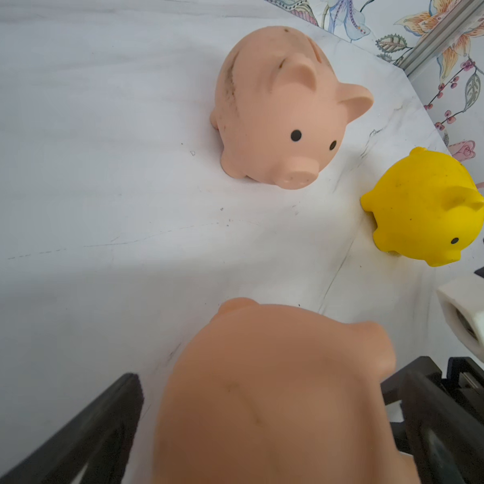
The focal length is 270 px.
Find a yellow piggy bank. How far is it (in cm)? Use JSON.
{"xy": [425, 202], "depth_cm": 26.2}
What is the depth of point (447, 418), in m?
0.074
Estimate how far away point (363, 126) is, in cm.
42.4
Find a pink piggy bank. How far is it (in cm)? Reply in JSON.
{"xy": [285, 108], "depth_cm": 17.6}
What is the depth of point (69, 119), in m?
0.182
